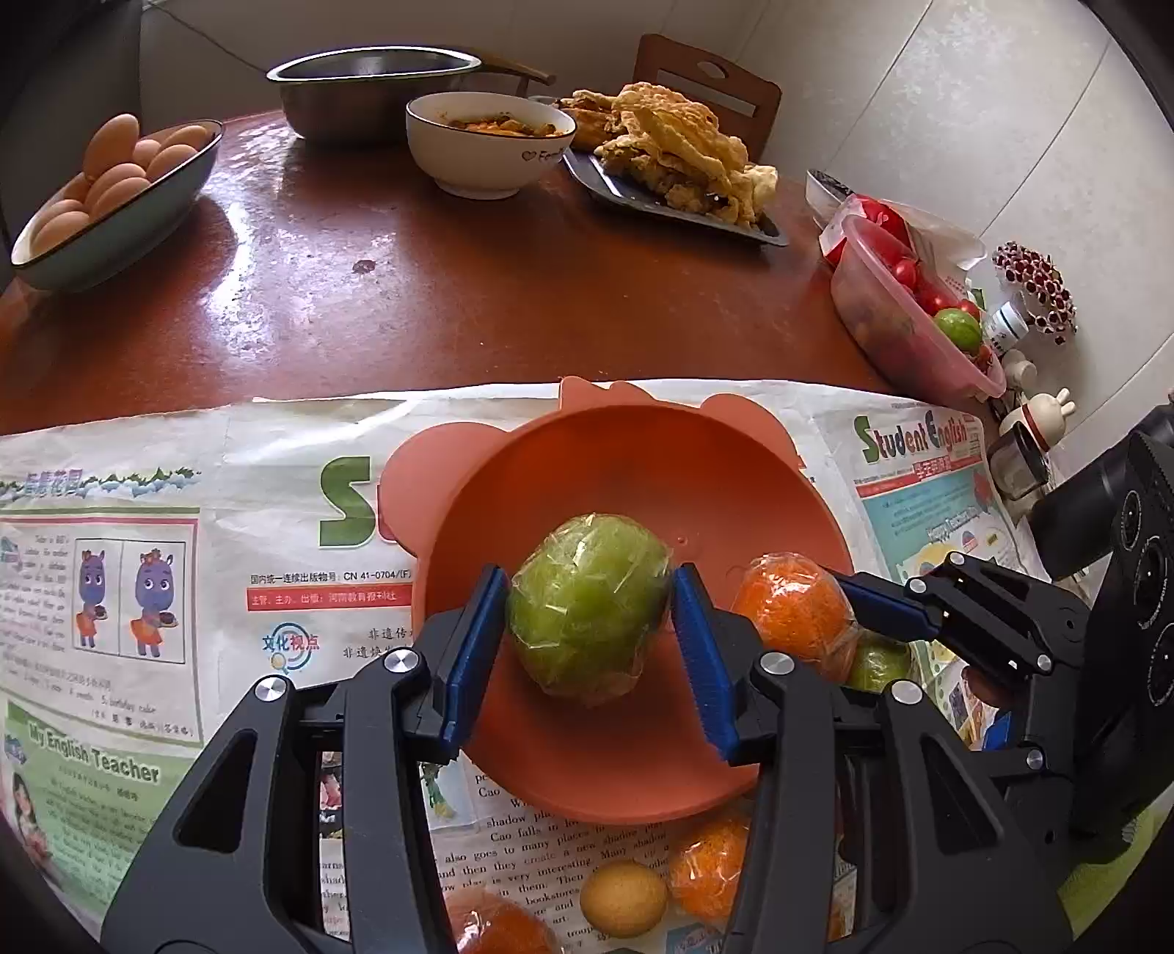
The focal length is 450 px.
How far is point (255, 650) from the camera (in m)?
0.103
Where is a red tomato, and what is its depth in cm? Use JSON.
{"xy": [907, 269], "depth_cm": 32.2}
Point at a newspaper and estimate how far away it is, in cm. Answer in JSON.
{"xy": [230, 558], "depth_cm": 11.1}
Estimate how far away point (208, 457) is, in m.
0.120
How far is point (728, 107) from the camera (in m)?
0.805
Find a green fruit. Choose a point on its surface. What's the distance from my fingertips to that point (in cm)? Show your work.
Where the fingertips would meet: at (586, 588), depth ≈ 13.1 cm
Green fruit: at (588, 594), depth ≈ 10.4 cm
Ahead = object depth − fingertip depth = 10.4 − 13.1 = -2.7 cm
Right of the fingertips ≈ 0.1 cm
Down from the fingertips ≈ -0.6 cm
Distance = √(ahead² + right² + down²) = √((-2.7)² + 0.1² + (-0.6)²) = 2.8 cm
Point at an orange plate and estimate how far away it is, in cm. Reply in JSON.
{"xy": [711, 478], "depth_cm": 17.6}
